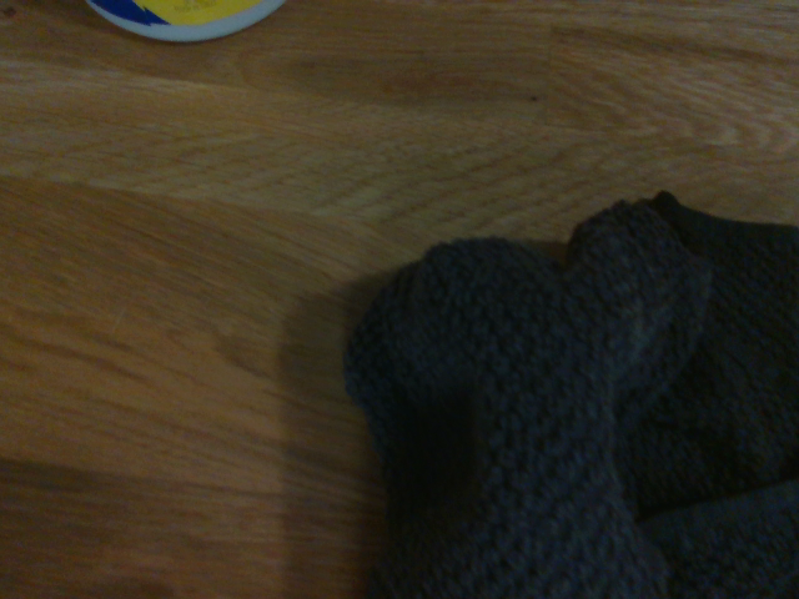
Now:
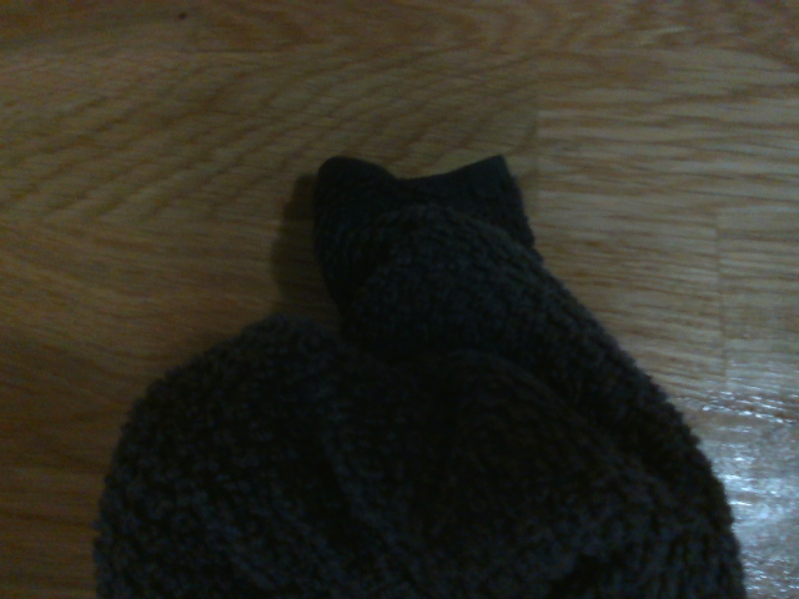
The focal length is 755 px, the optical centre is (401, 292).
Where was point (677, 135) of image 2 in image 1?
out of view
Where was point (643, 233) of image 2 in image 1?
out of view
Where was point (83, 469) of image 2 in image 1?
hidden
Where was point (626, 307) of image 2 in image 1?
out of view
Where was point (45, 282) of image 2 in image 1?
hidden
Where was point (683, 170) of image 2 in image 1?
out of view
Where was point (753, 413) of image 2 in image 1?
out of view
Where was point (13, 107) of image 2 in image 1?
[409, 146]
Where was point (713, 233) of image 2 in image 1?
out of view
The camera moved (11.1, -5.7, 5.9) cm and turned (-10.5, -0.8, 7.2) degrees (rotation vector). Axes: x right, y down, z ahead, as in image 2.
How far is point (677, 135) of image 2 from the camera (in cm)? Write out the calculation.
Match in image 1: out of view, so can't triangulate
Depth ≈ 22.4 cm
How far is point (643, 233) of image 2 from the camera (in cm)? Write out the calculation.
Match in image 1: out of view, so can't triangulate
Depth ≈ 21.8 cm
